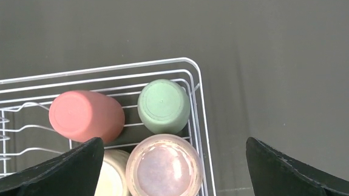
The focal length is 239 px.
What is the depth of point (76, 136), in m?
0.279
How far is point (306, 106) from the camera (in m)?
0.395
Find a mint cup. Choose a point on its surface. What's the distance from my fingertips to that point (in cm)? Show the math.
Where the fingertips would meet: at (174, 142), depth ~ 14.9 cm
Mint cup: at (163, 106), depth ~ 27.6 cm
Ahead = object depth - fingertip depth = 27.6 - 14.9 = 12.7 cm
Right of the fingertips ~ -1.6 cm
Down from the fingertips ~ -2.4 cm
Total distance = sqrt(ahead**2 + right**2 + down**2) = sqrt(12.7**2 + (-1.6)**2 + (-2.4)**2) = 13.0 cm
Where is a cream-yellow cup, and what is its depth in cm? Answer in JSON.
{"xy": [110, 186], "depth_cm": 28.1}
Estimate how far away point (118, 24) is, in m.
0.418
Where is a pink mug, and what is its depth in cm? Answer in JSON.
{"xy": [163, 172], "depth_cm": 25.7}
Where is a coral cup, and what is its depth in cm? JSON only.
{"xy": [86, 116], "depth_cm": 27.4}
